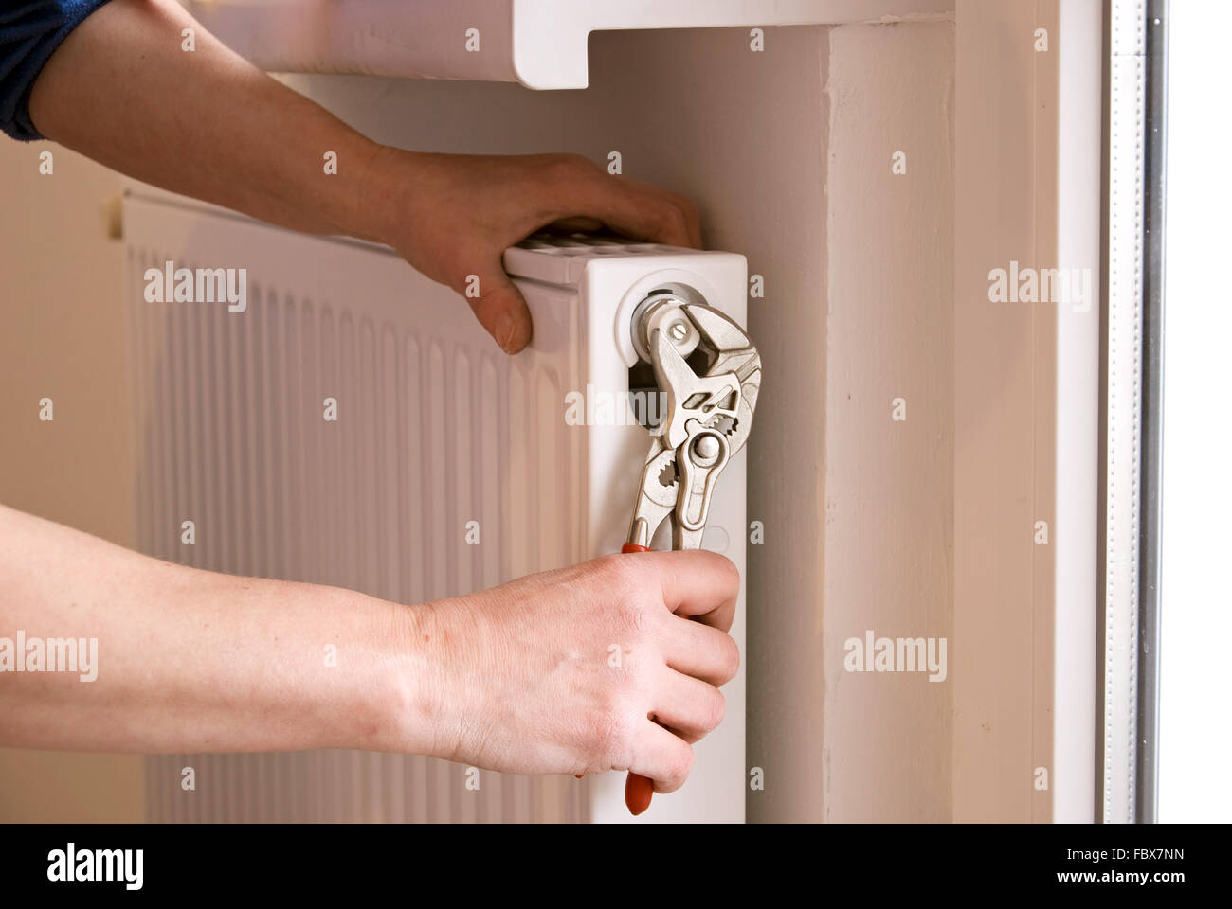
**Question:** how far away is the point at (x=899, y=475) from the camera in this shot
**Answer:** 84.5 centimeters

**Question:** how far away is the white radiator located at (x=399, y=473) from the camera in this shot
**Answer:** 96.3 centimeters

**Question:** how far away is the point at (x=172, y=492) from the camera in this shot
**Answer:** 121.7 centimeters

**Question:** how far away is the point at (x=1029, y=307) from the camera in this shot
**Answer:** 77.8 centimeters

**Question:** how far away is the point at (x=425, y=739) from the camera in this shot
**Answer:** 75.1 centimeters

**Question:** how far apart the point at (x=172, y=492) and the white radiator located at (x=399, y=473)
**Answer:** 29.7 centimeters

